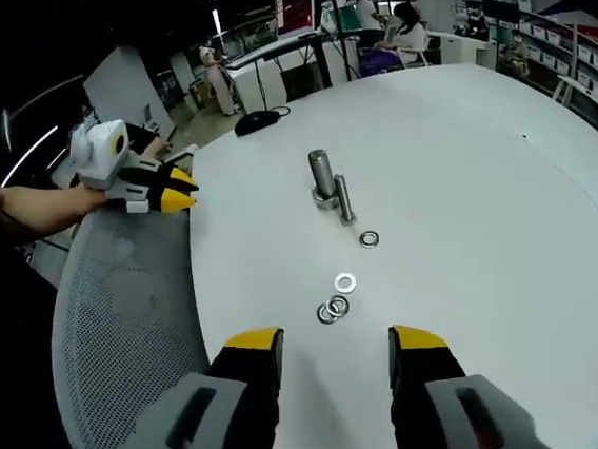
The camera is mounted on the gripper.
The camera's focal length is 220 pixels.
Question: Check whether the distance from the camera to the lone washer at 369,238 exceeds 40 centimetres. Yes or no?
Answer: No.

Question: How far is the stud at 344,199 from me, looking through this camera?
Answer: 20.6 centimetres or so.

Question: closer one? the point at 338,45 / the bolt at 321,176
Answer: The bolt at 321,176 is the nearer one.

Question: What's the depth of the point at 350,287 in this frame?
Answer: Depth: 18.6 centimetres.

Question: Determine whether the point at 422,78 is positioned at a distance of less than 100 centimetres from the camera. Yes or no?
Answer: Yes.

